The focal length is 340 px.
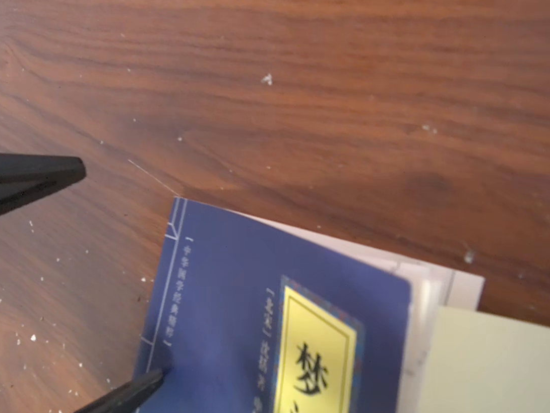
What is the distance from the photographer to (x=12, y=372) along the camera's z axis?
0.687 feet

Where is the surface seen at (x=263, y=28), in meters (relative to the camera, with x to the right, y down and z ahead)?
(-0.007, -0.079, 0.169)

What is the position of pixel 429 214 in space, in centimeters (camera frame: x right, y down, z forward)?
(5.3, 0.3, 12.5)

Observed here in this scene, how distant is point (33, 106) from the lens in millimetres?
250

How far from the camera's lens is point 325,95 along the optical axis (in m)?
0.149

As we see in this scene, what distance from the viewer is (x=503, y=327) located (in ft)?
0.366

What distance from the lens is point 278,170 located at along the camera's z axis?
15.1 centimetres

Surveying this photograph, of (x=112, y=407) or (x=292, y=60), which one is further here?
(x=292, y=60)

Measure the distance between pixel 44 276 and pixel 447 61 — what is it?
248 mm

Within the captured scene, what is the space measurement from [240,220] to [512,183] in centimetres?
9.7

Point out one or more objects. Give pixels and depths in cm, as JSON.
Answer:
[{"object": "note", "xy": [541, 403], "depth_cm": 10.4}]

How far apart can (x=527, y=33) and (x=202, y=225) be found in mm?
135

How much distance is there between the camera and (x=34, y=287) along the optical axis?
0.213 meters

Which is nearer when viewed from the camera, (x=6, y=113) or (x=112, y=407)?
(x=112, y=407)

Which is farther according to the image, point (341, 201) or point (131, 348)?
point (131, 348)

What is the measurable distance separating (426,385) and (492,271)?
0.041 metres

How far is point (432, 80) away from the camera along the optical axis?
134 mm

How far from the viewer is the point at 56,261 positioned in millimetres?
207
